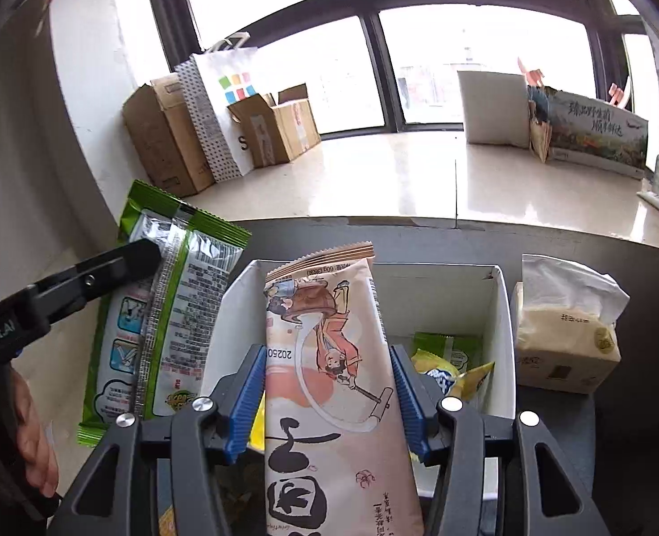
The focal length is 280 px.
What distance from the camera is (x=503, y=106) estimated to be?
0.434 meters

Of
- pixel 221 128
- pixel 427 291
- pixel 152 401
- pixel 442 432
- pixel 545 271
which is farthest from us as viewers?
pixel 221 128

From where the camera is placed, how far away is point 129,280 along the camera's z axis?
0.346 ft

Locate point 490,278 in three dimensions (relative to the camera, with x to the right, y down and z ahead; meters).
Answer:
(0.159, 0.009, 0.239)

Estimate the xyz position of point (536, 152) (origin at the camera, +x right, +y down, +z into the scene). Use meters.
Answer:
(0.443, -0.252, 0.425)

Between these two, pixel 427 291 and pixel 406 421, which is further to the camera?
pixel 427 291

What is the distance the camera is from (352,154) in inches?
24.30

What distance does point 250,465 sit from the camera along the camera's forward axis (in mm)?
224

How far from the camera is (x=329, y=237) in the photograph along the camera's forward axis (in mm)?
391

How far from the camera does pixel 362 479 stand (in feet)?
0.236

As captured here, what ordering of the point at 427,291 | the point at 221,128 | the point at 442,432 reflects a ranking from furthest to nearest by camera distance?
1. the point at 221,128
2. the point at 427,291
3. the point at 442,432

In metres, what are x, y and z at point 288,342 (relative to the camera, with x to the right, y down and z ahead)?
(-0.019, 0.034, 0.122)

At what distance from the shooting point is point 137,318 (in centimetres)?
11.3

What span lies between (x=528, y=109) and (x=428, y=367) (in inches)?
23.01

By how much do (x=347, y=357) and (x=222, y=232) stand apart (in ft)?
0.328

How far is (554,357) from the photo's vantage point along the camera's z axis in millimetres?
187

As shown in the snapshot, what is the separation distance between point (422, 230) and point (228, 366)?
0.285 metres

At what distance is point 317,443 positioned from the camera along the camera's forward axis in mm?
85

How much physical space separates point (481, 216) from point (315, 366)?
279mm

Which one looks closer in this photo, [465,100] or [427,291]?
[427,291]

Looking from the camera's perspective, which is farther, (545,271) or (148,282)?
(545,271)

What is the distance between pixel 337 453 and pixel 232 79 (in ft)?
2.890

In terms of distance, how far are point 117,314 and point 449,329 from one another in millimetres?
319
